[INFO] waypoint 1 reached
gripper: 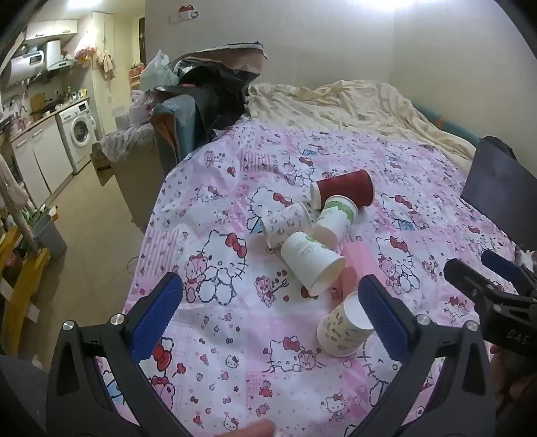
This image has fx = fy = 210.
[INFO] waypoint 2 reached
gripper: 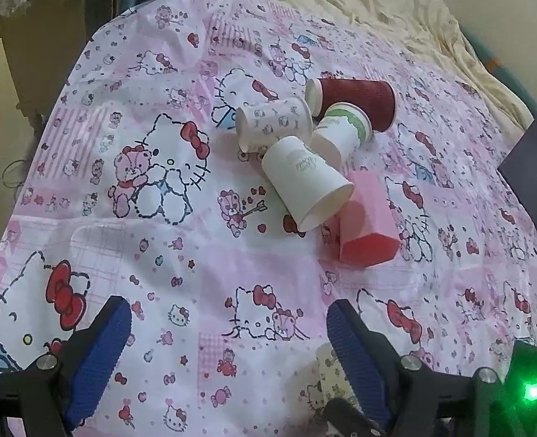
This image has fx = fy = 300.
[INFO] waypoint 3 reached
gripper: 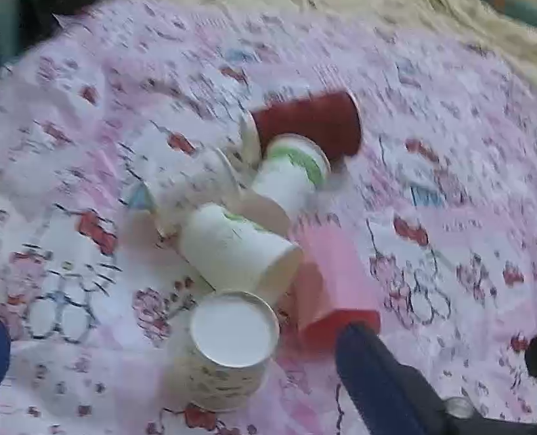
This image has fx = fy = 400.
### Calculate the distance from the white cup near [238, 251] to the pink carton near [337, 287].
3.1 inches

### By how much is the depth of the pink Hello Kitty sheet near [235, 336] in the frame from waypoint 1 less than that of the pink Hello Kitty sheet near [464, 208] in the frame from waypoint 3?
9.9 inches

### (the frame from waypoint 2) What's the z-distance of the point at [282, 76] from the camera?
18.4 inches

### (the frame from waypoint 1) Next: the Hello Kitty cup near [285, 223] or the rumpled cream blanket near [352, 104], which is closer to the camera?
the Hello Kitty cup

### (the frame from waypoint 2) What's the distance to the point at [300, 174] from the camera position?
10.9 inches

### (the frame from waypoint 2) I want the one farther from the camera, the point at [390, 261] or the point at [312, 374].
the point at [390, 261]

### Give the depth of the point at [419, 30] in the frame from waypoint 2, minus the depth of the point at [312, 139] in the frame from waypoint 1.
11.2 inches

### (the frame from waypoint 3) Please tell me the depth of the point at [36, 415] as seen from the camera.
8.4 inches

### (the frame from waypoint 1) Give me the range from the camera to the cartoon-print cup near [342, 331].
7.6 inches

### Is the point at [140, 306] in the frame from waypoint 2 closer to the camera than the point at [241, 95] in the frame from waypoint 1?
yep

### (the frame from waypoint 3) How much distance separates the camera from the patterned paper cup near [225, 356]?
8.7 inches

